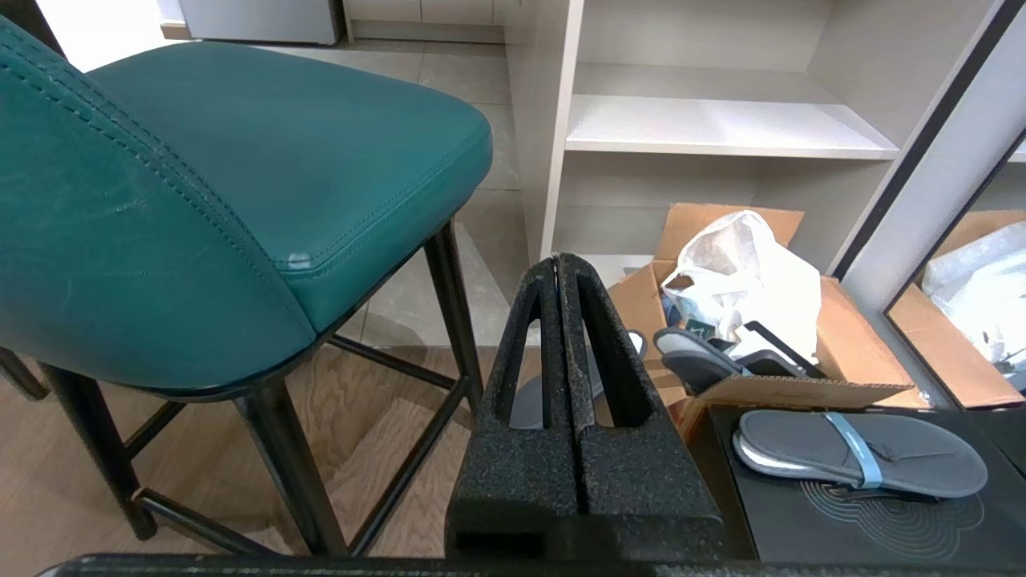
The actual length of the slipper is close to 11.5 inches.
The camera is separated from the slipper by 23.8 inches.
